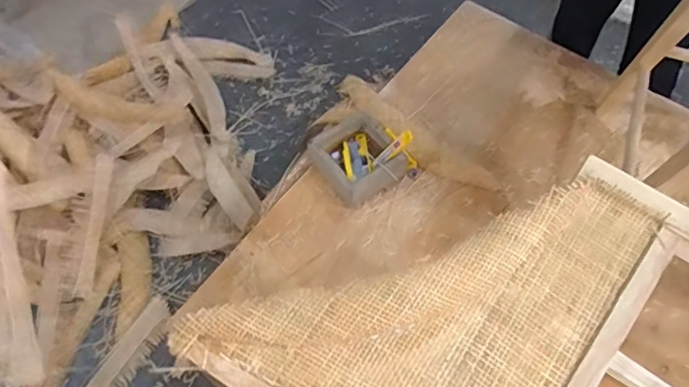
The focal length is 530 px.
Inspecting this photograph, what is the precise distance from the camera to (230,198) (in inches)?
65.57

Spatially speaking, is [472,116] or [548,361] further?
[472,116]

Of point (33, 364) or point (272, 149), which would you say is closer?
point (33, 364)

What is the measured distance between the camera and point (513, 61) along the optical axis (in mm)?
1428

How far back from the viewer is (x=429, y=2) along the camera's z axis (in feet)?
6.864

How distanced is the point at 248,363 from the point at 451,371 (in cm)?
22.1

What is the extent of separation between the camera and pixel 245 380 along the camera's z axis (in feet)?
1.875

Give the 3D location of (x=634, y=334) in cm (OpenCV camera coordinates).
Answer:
(59.6, 29.1, 108.8)

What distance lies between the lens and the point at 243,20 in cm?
204.7

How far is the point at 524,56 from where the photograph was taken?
1432mm

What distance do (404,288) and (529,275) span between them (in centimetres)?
14.3

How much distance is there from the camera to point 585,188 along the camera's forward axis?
620 millimetres

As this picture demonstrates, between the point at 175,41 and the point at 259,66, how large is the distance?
1.056 ft

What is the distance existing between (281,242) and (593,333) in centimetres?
71.4

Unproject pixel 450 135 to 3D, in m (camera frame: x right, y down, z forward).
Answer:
(0.260, -0.142, 1.298)

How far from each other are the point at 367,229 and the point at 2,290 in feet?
3.339

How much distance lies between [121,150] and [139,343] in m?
0.605

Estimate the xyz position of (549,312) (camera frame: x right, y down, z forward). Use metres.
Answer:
(0.226, 0.132, 0.585)

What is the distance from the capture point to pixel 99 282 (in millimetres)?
1505

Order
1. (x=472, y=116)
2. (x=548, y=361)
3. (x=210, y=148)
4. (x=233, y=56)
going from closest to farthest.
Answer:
1. (x=548, y=361)
2. (x=472, y=116)
3. (x=210, y=148)
4. (x=233, y=56)

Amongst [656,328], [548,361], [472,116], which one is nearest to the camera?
[548,361]

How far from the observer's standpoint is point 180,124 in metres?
1.658

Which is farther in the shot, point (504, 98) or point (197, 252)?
point (197, 252)
